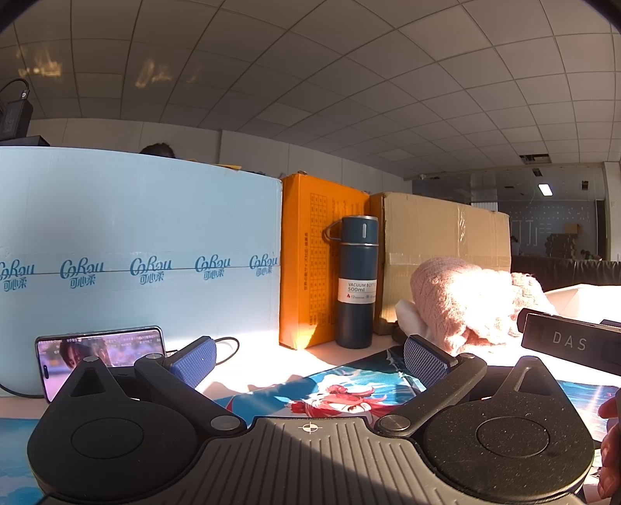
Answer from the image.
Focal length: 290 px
From the viewpoint of this photo, the light blue carton at 136,264 is 28.6 centimeters away.
From the viewpoint of this photo, the orange box at 311,264 is 46.7 centimeters away.
From the viewpoint of this photo, the colourful printed mat at 342,392 is 30.6 centimeters away.
From the viewpoint of this photo, the dark blue vacuum bottle at 355,284 is 46.3 centimeters away.
From the viewpoint of this photo, the phone at 101,350 is 24.2 centimeters away.
